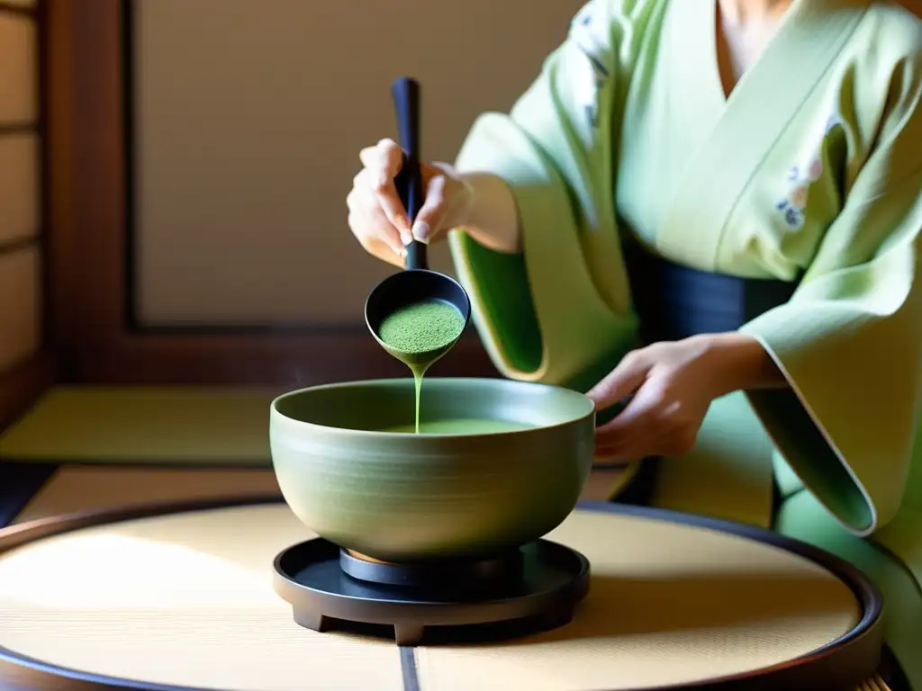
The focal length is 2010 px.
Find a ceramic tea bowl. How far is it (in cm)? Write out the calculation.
Location: (432, 469)
Edges: (275, 466), (590, 463)
Apparent size = sqrt((590 - 275)**2 + (466 - 463)**2) = 315 px
True size ~ 19.2 cm
Depth = focal length * true size / apparent size = 2010 * 19.2 / 315 = 122.5 cm
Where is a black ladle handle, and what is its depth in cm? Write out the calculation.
Location: (411, 161)
Edges: (406, 76), (417, 268)
Apparent size = sqrt((417 - 406)**2 + (268 - 76)**2) = 192 px
True size ~ 14.4 cm
Depth = focal length * true size / apparent size = 2010 * 14.4 / 192 = 150.8 cm
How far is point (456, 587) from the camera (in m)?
1.246
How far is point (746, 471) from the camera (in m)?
1.698
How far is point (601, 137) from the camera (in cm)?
179.1
